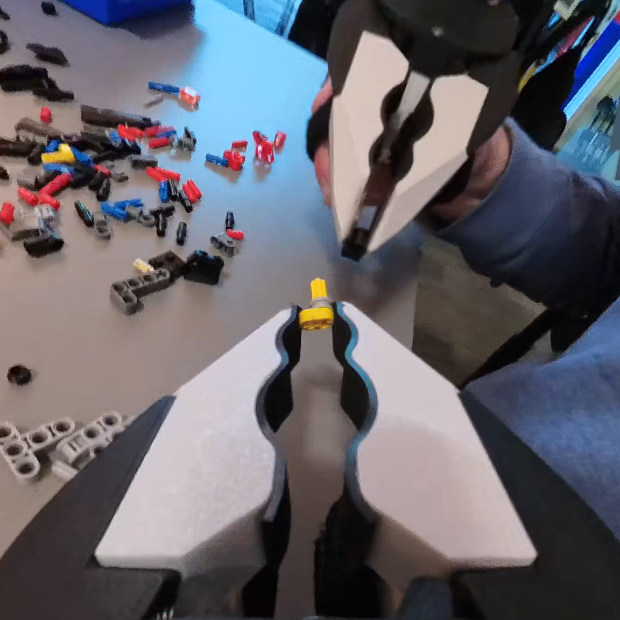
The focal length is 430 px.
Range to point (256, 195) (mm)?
326 mm
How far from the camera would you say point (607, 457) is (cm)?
18.7 cm
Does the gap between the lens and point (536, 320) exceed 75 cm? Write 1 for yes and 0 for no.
0
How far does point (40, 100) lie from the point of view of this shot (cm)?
30.3 cm
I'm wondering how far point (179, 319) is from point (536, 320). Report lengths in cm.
52.8 cm
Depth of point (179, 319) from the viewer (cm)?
22.2 cm
